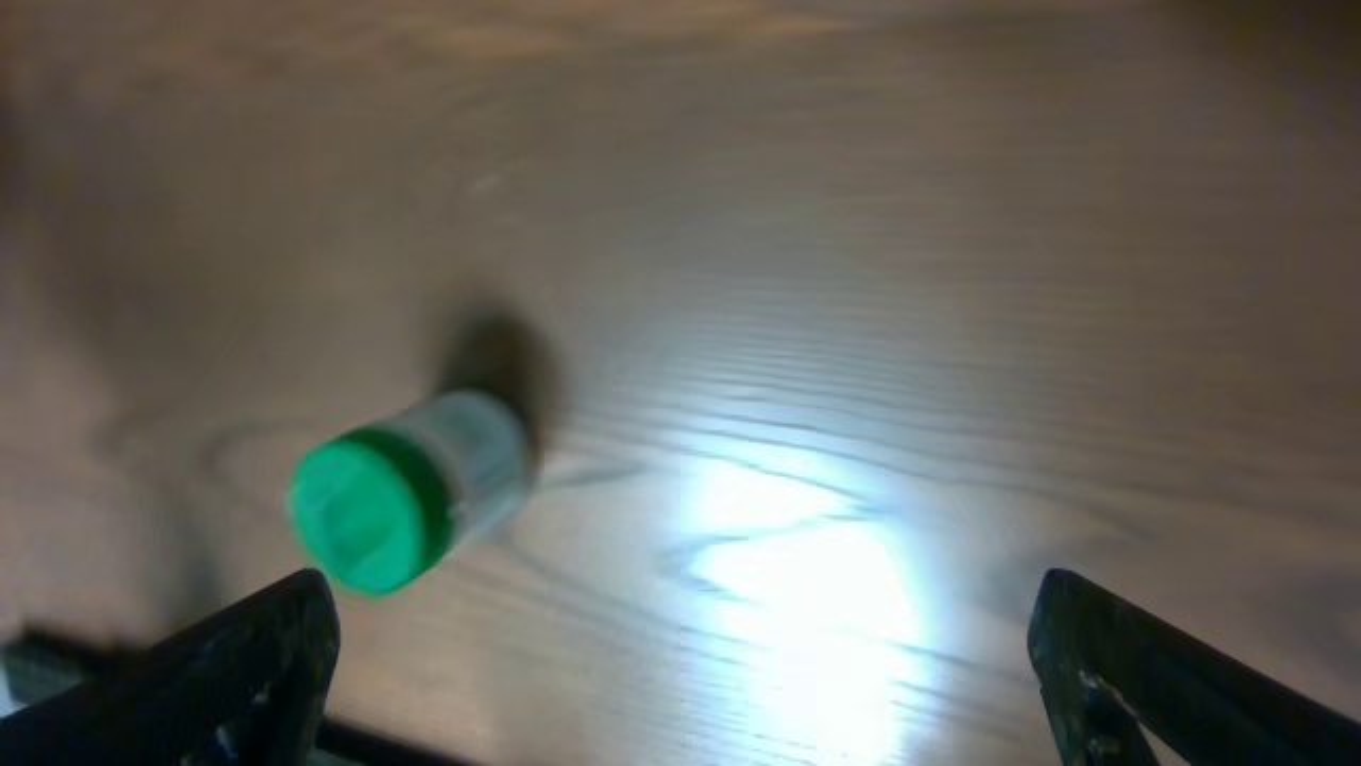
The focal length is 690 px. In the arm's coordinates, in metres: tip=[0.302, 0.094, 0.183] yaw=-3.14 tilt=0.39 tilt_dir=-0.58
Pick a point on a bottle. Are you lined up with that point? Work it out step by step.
Bottle: pixel (413, 481)
Where the gripper would land: (839, 369)
Error right in the picture ≈ -0.149 m
Error up in the picture ≈ -0.041 m
Picture right, in the arm's axes = (cos(yaw), sin(yaw)) = (cos(-3.14), sin(-3.14)) = (-1.000, -0.002)
Picture up, in the arm's axes = (-sin(yaw), cos(yaw)) = (0.002, -1.000)
Move = error right × picture right + error up × picture up = -0.149 × (-1.000, -0.002) + (-0.041) × (0.002, -1.000) = (0.149, 0.041) m
Target = tip + move = (0.302, 0.094) + (0.149, 0.041) = (0.451, 0.135) m
Length of the move = √(0.149² + 0.041²) = 0.155 m
Lined up (within 0.02 m)? 0.155 ≥ 0.02, so no
